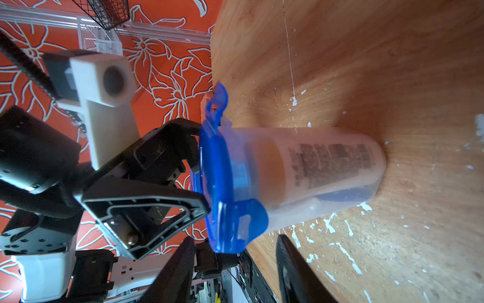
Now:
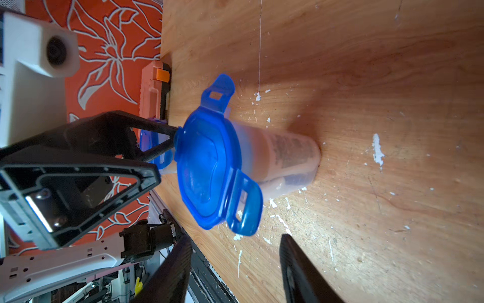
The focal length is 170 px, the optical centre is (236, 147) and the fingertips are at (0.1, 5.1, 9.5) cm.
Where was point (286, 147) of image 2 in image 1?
[318, 160]
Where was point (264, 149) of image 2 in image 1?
[277, 167]
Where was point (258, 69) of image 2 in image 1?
[290, 71]
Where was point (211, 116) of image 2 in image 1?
[209, 136]
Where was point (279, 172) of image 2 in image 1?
[307, 194]
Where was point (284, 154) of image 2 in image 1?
[312, 170]
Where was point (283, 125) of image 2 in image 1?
[326, 127]
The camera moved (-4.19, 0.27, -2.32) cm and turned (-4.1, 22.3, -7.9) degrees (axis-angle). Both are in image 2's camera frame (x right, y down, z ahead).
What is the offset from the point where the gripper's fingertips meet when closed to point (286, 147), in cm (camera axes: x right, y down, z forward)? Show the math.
In image 1: (318, 160)
Lens distortion: small
Corrected for the turn = (318, 160) rotated by (4.1, -22.3, 7.9) degrees = (245, 153)
Shift in x = 245 − 286 = -41 px
Pixels from centre = 245 − 236 = 9 px
Depth = (focal length × move right − pixels from centre × move ahead) / shift = (170 × (-4.19) − 9 × (-2.32)) / (-41) = (-712.3 − (-20.88)) / (-41) = -691.42 / (-41) = 16.9 cm
Right of the camera = (x − centre x) × depth / focal length = (286 − 236) × 16.9 / 170 = 5.0 cm
Down from the camera = (y − centre y) × depth / focal length = (147 − 147) × 16.9 / 170 = 0.0 cm
Offset = (right, down, depth) − fingertips = (5.0, 0.0, 16.9) − (0.1, 5.1, 9.5) = (4.9, -5.1, 7.4) cm
Between the fingers? no
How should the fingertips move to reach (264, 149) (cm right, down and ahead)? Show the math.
In image 1: (277, 167)
Lens distortion: small
Corrected for the turn = (277, 167) rotated by (4.1, -22.3, 7.9) degrees = (208, 155)
Shift in x = 208 − 264 = -56 px
Pixels from centre = 208 − 236 = -28 px
Depth = (focal length × move right − pixels from centre × move ahead) / shift = (170 × (-4.19) − (-28) × (-2.32)) / (-56) = (-712.3 − 64.96) / (-56) = -777.26 / (-56) = 13.9 cm
Right of the camera = (x − centre x) × depth / focal length = (264 − 236) × 13.9 / 170 = 2.3 cm
Down from the camera = (y − centre y) × depth / focal length = (149 − 147) × 13.9 / 170 = 0.2 cm
Offset = (right, down, depth) − fingertips = (2.3, 0.2, 13.9) − (0.1, 5.1, 9.5) = (2.2, -4.9, 4.4) cm
Between the fingers? no
